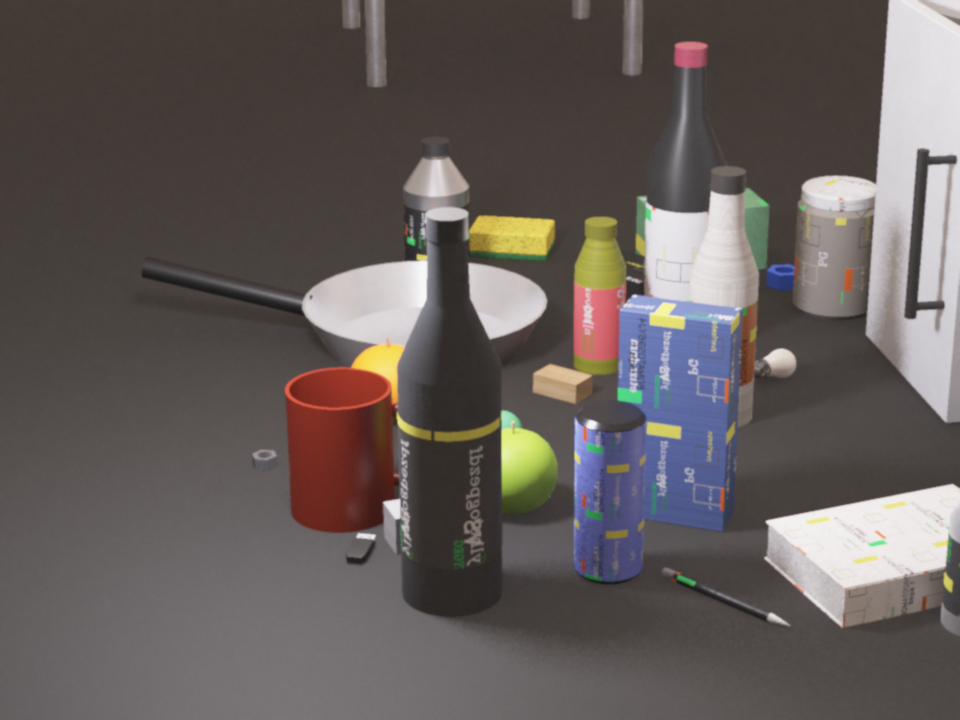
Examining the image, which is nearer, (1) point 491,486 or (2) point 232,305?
(1) point 491,486

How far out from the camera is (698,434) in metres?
1.600

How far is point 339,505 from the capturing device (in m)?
1.618

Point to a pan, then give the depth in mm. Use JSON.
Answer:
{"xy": [376, 303], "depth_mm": 2077}

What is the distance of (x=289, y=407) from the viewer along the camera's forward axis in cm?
161.2

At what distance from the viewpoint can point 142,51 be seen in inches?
123.83

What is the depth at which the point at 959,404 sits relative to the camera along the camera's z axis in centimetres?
180.8

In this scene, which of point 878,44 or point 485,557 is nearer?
point 485,557

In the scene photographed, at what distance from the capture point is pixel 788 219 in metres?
2.358

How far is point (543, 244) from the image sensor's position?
7.286 ft

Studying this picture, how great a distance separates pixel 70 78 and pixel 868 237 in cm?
141.7

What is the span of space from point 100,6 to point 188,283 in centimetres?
156.7

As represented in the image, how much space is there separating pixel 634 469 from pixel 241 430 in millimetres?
449

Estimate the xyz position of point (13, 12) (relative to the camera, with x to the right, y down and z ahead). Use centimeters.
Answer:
(-78.5, -58.5, 340.9)

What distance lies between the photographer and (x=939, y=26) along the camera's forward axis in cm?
176.7

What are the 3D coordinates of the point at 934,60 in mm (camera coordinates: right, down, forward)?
(400, -264, 1783)

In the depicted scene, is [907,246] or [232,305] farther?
[232,305]

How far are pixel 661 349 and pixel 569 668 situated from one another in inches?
11.20

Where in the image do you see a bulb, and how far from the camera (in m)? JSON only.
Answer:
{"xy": [775, 365], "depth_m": 1.900}
